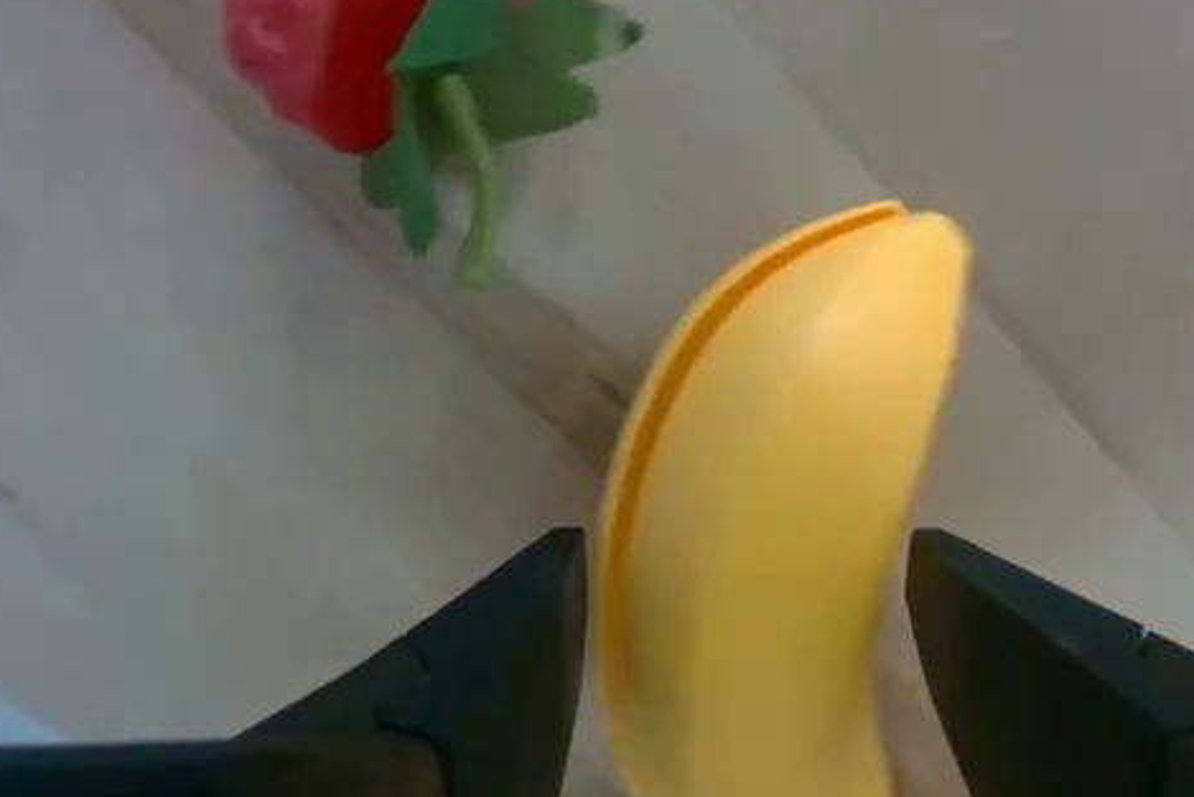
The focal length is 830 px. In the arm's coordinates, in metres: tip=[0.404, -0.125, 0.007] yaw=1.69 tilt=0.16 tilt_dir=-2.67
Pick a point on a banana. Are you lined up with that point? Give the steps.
Banana: pixel (757, 566)
Where the gripper would land: (772, 562)
Gap right in the picture ~ -0.002 m
Gap up in the picture ~ 0.005 m
Picture right, in the arm's axes = (cos(yaw), sin(yaw)) = (cos(1.69), sin(1.69)) = (-0.119, 0.993)
Picture up, in the arm's axes = (-sin(yaw), cos(yaw)) = (-0.993, -0.119)
Move = gap right * picture right + gap up * picture up = -0.002 * (-0.119, 0.993) + 0.005 * (-0.993, -0.119) = (-0.005, -0.003) m
New position = tip + move = (0.404, -0.125) + (-0.005, -0.003) = (0.399, -0.128) m
Distance to move = sqrt((-0.005)**2 + (-0.003)**2) = 0.006 m
Lined up (within 0.02 m)? 0.006 < 0.02, so yes
